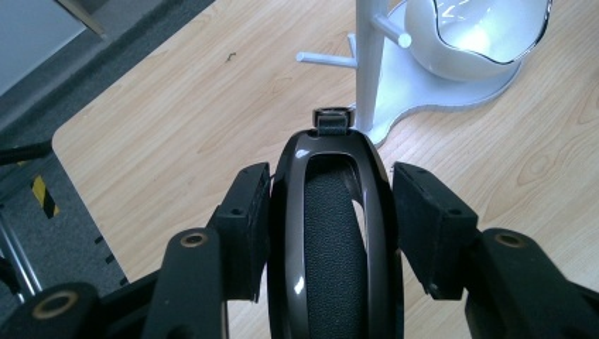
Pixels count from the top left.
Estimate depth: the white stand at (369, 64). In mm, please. Approximately 234 mm.
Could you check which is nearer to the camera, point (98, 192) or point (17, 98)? Point (98, 192).
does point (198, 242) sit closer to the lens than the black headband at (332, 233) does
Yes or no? Yes.
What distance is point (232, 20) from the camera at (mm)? Approximately 445 mm.
